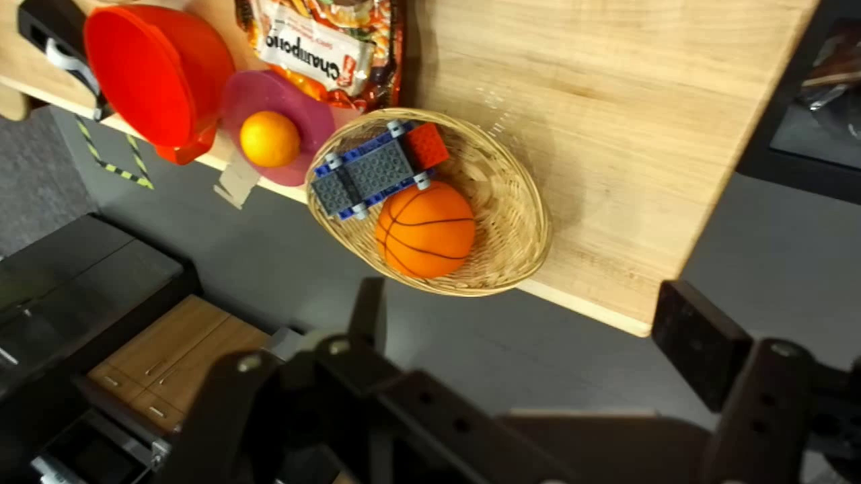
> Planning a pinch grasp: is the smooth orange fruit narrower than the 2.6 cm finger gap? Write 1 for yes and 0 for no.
0
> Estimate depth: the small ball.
39.5 cm
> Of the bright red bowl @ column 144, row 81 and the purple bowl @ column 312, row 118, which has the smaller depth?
the purple bowl
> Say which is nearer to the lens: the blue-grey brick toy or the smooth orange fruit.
the blue-grey brick toy
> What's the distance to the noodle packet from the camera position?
39.6 cm
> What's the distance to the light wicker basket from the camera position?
43.3 cm
